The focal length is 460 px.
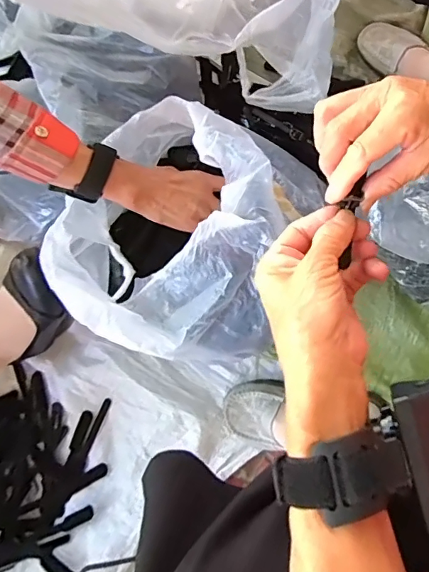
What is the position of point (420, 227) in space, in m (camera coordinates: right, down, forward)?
(0.209, -0.061, 0.426)

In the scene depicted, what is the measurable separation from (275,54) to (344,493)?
525 millimetres

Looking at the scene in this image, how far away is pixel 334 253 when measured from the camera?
273 mm

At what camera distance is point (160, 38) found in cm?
52.8

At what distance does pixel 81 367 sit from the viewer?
0.744 metres

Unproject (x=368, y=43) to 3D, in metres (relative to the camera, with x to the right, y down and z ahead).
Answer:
(0.243, -0.384, 0.624)

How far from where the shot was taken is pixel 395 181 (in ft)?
0.888

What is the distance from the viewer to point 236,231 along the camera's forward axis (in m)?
0.485

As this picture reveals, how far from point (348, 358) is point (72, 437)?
22.87 inches

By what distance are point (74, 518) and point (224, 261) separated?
43.5cm

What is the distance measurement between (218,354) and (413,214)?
267 millimetres

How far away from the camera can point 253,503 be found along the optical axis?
33.6cm

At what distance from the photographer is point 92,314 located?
0.525m

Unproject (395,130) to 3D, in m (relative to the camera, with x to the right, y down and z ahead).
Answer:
(0.107, -0.092, 0.240)

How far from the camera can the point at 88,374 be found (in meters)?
0.745

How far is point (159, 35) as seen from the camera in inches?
20.72

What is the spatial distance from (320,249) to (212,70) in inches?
21.51

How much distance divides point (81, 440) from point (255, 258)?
0.407 meters
